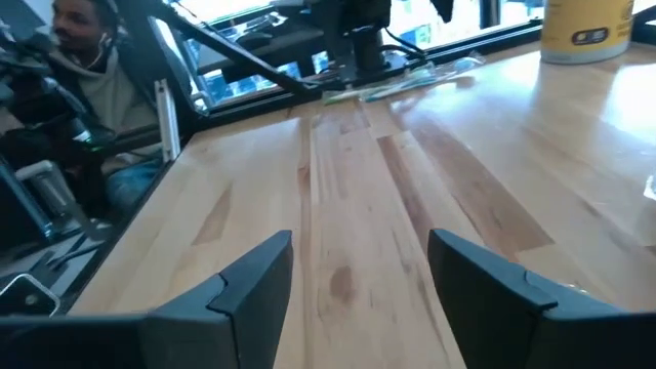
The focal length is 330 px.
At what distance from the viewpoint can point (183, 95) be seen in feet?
1.95

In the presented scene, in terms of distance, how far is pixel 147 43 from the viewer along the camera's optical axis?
1.784 ft

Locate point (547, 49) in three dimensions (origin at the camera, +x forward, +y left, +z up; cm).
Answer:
(48.5, -31.4, 19.9)

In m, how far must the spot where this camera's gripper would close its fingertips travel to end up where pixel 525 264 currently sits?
0.16

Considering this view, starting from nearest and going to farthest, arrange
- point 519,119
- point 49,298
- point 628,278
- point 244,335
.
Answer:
point 244,335 < point 628,278 < point 49,298 < point 519,119

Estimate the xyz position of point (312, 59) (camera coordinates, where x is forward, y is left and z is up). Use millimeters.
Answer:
(940, 65, 353)

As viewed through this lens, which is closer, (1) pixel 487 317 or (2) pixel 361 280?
(1) pixel 487 317

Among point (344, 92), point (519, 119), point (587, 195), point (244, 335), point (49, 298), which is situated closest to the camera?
point (244, 335)

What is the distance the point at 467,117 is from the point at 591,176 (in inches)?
6.55

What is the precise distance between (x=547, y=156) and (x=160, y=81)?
591mm

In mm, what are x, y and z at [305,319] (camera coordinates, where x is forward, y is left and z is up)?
(227, 20, -92)

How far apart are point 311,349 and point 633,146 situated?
0.32 metres

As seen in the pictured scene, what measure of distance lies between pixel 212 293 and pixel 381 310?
175 millimetres

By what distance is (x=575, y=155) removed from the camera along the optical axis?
30.1 cm

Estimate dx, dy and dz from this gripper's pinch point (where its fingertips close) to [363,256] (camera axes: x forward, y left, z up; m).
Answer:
(0.152, -0.012, -0.038)

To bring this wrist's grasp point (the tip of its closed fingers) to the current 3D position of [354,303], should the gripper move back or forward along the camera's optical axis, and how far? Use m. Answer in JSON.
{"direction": "forward", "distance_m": 0.118}

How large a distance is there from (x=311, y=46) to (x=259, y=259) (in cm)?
93.2

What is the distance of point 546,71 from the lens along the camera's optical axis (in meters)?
0.47

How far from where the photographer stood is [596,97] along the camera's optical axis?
1.238 feet

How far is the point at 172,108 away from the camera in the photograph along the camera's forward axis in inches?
22.74

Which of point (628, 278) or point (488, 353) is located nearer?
point (488, 353)

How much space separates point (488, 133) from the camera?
1.215ft

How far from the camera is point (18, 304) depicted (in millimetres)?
257

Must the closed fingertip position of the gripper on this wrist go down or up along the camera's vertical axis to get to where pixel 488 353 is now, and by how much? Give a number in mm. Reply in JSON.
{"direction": "down", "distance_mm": 19}

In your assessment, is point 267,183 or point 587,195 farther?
point 267,183

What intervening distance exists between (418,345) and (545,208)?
152 millimetres

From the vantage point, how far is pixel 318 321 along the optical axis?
223 millimetres
